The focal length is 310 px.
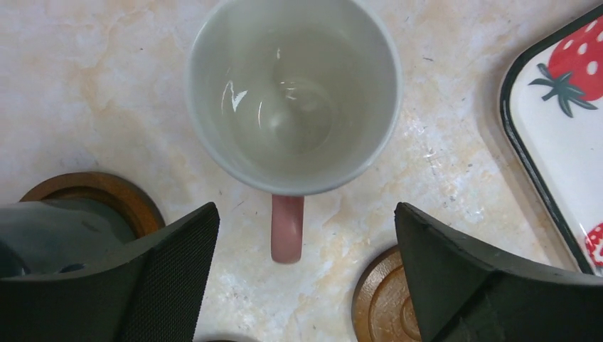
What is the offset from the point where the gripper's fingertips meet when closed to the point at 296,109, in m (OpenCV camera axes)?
(-0.007, -0.061, 0.058)

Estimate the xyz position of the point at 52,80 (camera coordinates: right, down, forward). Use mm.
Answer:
(-181, -65, 217)

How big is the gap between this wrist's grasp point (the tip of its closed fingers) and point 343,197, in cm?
8.3

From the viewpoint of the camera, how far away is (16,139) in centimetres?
21.8

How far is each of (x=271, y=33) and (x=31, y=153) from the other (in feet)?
0.69

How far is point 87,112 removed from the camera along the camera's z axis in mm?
219

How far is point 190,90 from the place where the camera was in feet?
0.37

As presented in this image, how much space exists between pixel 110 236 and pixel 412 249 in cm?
17.3

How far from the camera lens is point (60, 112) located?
0.22 m

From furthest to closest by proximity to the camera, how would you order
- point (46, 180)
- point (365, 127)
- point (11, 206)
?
point (46, 180)
point (11, 206)
point (365, 127)

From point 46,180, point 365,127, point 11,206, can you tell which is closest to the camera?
point 365,127

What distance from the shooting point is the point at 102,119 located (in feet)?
0.72

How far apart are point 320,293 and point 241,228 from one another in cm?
7.7

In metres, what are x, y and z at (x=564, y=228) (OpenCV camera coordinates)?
(0.184, 0.041, 0.217)

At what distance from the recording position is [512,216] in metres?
0.23

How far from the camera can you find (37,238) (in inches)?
5.49

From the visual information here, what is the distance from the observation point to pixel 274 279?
229 millimetres

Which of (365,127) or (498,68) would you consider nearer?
(365,127)

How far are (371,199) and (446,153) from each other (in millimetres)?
66

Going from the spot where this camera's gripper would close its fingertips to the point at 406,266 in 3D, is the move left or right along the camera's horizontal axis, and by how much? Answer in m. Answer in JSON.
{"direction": "right", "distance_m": 0.043}

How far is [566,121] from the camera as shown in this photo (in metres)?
0.23

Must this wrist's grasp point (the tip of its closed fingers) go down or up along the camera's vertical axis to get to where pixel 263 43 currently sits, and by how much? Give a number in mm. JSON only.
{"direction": "up", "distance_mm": 72}

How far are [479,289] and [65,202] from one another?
0.22 metres

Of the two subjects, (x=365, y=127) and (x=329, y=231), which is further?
(x=329, y=231)

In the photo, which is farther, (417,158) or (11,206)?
(417,158)

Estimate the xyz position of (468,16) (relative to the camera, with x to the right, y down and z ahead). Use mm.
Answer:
(119, -114, 224)

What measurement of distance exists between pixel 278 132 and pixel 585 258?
0.784 feet
